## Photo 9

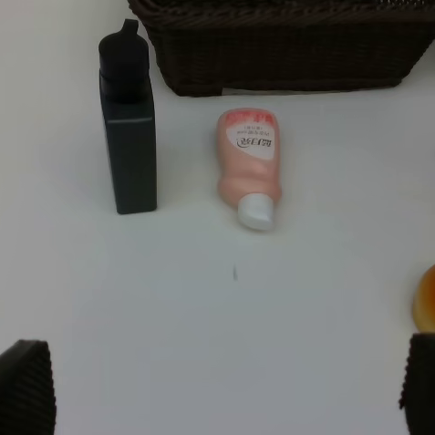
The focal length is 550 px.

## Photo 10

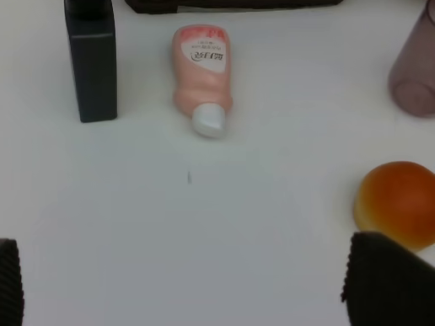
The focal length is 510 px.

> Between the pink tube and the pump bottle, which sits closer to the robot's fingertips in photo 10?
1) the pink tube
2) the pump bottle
2
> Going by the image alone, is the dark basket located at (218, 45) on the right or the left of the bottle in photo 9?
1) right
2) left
1
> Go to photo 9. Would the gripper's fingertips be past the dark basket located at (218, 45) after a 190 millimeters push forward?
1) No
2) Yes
1
